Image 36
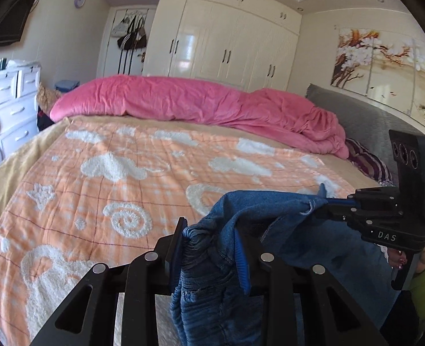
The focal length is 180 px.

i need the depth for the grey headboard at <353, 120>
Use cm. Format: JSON {"result_cm": 129.4}
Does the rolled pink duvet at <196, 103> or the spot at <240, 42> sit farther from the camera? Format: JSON {"result": "spot at <240, 42>"}
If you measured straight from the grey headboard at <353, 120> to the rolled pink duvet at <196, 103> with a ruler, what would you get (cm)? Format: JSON {"result_cm": 162.3}
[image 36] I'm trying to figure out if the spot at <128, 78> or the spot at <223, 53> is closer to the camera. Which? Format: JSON {"result": "spot at <128, 78>"}
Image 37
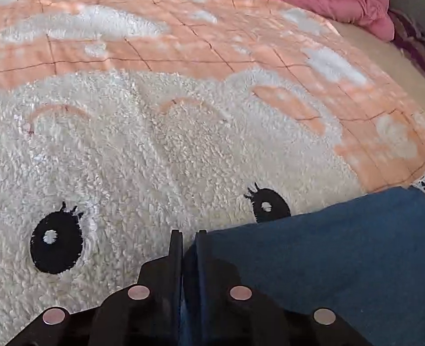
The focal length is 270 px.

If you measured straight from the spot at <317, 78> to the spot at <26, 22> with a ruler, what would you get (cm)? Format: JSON {"result_cm": 33.1}
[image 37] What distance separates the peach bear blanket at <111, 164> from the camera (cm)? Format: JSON {"result_cm": 13.9}
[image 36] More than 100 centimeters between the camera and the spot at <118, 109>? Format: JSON {"result": false}
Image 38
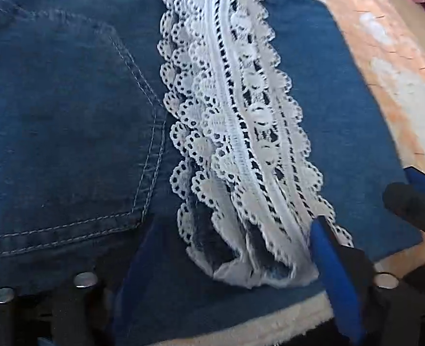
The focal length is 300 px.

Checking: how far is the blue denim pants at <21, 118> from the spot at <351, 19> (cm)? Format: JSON {"result_cm": 39.4}
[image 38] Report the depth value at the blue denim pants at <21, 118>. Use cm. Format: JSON {"result_cm": 9.7}
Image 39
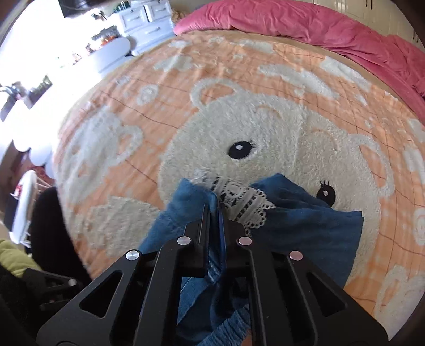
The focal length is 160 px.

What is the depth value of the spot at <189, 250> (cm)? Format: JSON {"result_cm": 7.3}
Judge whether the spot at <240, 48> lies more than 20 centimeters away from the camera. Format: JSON {"result": true}
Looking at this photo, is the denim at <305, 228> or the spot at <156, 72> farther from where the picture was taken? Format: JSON {"result": "spot at <156, 72>"}
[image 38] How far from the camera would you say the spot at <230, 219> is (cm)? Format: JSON {"result_cm": 12.2}
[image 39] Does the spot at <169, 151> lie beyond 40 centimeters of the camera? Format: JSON {"result": false}
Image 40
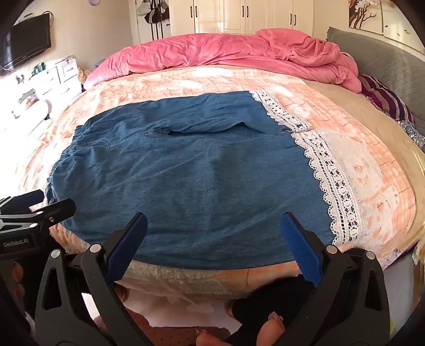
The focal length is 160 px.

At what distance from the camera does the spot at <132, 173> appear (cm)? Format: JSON {"result_cm": 20.6}
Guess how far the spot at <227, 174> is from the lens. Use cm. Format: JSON {"result_cm": 19.7}
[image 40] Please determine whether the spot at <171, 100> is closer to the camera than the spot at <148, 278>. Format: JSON {"result": false}
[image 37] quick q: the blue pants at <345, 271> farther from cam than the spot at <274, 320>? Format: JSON {"result": true}
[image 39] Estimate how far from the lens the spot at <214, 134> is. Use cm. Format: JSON {"result_cm": 21.2}
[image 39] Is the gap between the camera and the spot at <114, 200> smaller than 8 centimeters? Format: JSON {"result": false}
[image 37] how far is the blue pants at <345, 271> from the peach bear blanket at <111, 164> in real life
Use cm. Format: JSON {"result_cm": 14.0}
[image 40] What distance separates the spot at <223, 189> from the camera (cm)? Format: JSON {"result_cm": 18.4}
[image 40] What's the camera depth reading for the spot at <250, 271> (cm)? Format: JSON {"result_cm": 14.8}
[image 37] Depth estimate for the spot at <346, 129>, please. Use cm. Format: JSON {"result_cm": 23.6}
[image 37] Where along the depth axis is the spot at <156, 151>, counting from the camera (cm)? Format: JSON {"result_cm": 15.3}
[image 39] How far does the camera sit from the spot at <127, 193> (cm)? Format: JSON {"result_cm": 18.3}
